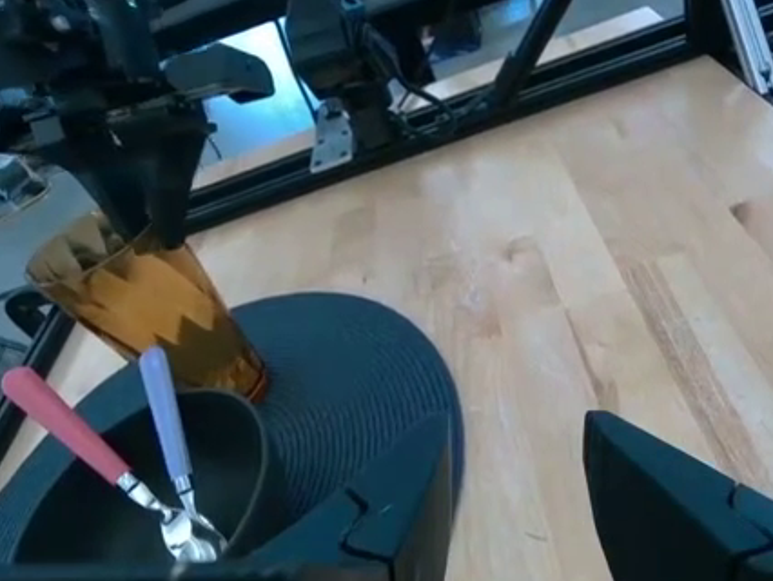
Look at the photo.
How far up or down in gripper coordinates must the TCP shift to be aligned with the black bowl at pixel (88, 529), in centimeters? Down by 16.5 centimeters.
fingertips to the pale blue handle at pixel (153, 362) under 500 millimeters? Yep.
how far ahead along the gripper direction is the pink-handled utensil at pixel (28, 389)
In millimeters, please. 206 millimeters.
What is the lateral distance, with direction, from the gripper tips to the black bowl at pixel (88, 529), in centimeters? Left by 22.2 centimeters.
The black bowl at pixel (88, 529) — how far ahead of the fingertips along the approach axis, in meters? 0.177 meters.
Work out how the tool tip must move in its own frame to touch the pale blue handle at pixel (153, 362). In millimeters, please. Left by 192 millimeters, then down by 81 millimeters, then forward by 223 millimeters.
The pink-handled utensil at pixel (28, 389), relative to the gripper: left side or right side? Left.
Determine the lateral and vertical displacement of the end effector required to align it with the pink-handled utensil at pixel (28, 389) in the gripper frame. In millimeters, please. Left by 258 millimeters, then down by 91 millimeters.
